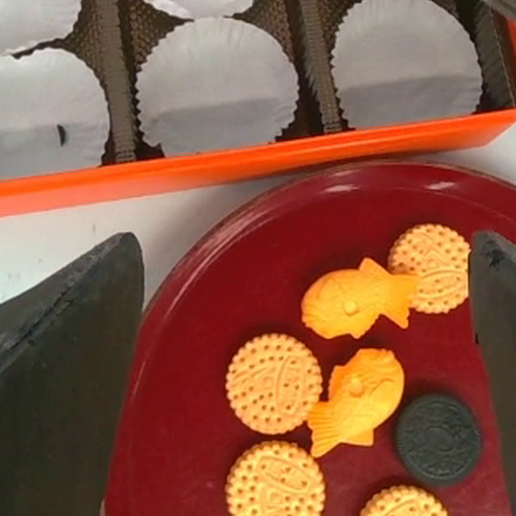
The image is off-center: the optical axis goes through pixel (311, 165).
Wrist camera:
Operator: pos of the cookies relative to cam, x right, y down, z forward, in cm
Robot: (-1.9, 11.0, 35.8)
